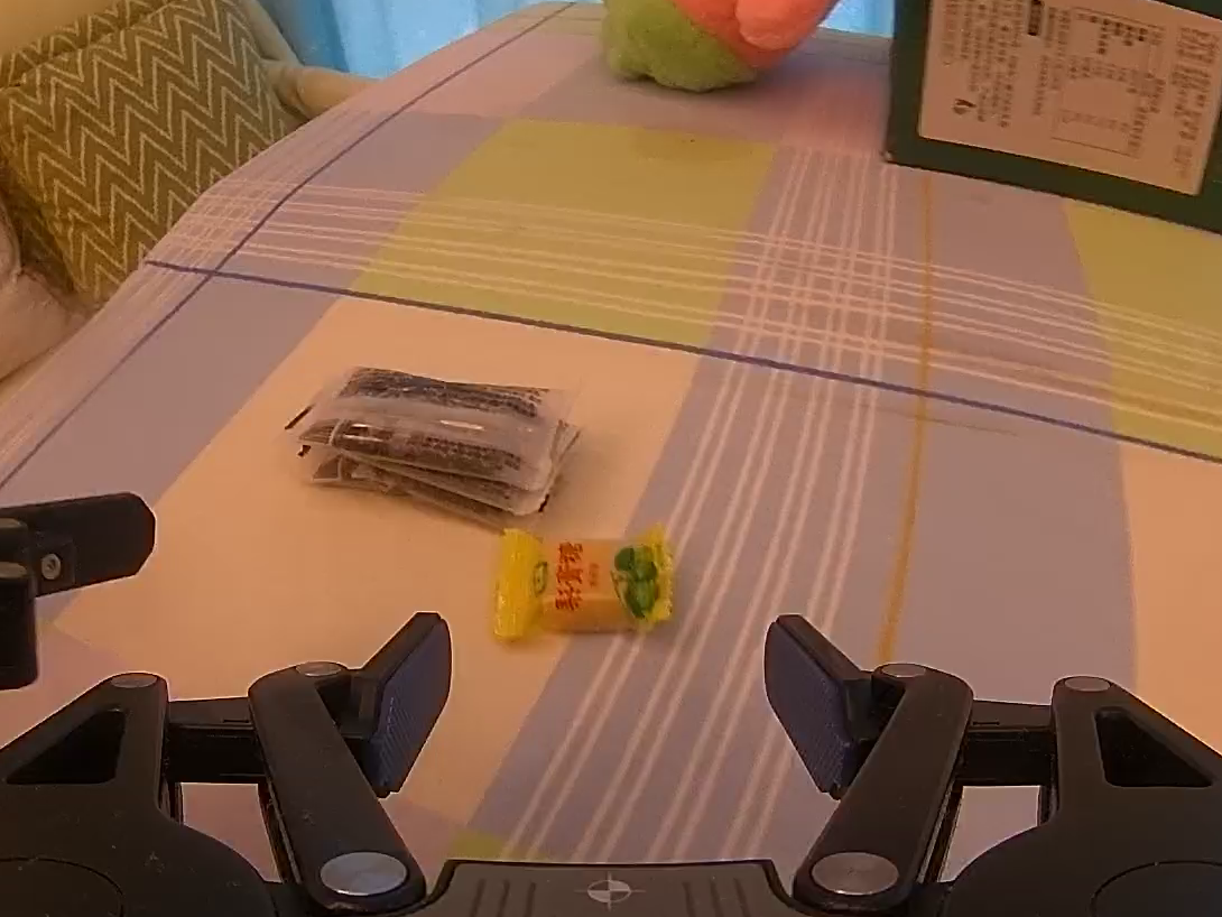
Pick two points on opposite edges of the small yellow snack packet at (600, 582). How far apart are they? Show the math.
True size ≈ 4.5 cm
Edges: (495, 584), (672, 582)
Size in the image = √((672 − 495)² + (584 − 582)²) = 177 px
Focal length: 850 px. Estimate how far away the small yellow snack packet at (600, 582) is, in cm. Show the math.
Depth = focal length × true size / size in the image = 850 × 4.5 / 177 = 21.6 cm
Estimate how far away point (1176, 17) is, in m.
0.284
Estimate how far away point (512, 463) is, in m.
0.227
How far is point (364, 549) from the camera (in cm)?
23.0
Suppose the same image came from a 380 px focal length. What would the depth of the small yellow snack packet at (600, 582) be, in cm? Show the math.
Depth = focal length × true size / size in the image = 380 × 4.5 / 177 = 9.7 cm
